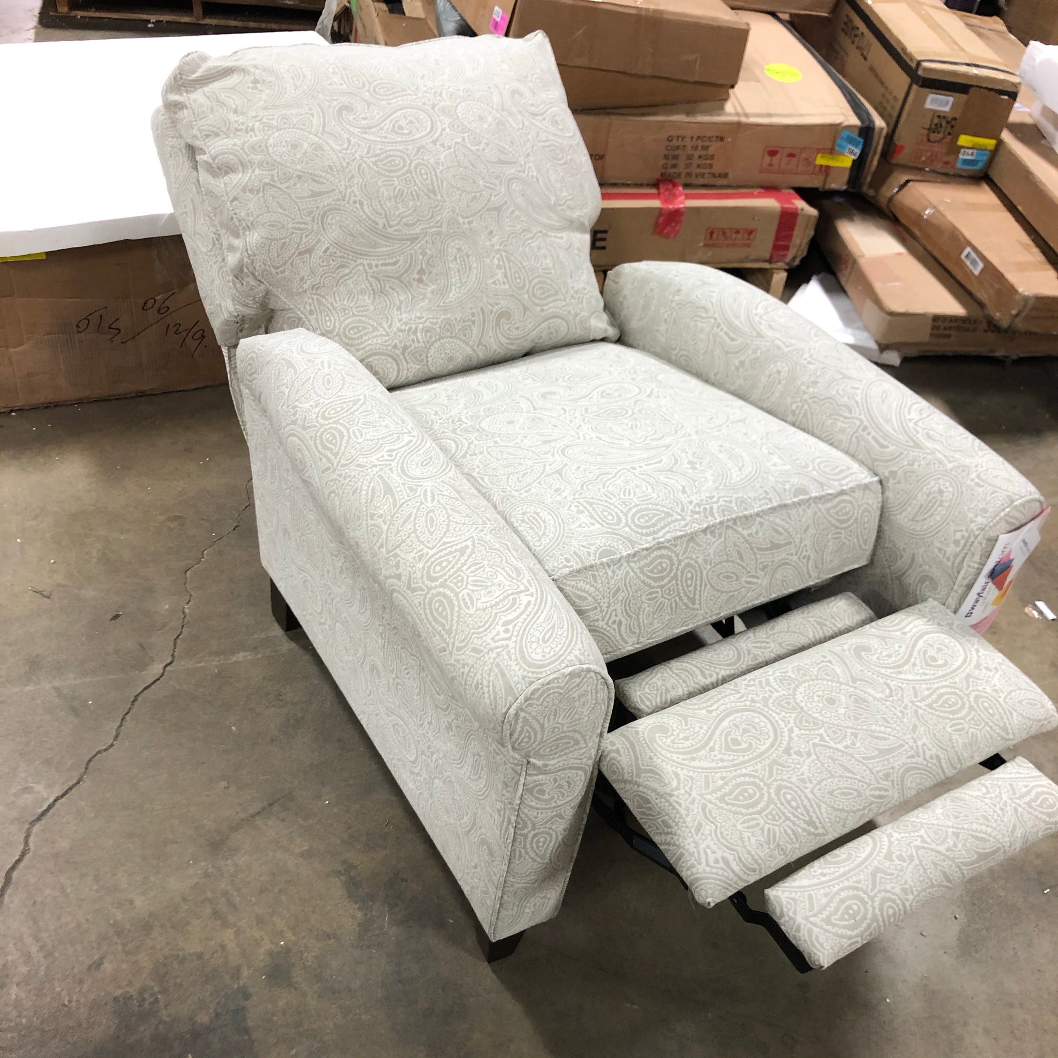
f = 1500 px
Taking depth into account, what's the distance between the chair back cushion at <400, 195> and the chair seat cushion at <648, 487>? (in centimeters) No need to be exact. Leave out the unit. 49
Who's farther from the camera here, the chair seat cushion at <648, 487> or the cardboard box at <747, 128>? cardboard box
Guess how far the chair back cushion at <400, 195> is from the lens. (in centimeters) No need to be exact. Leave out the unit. 192
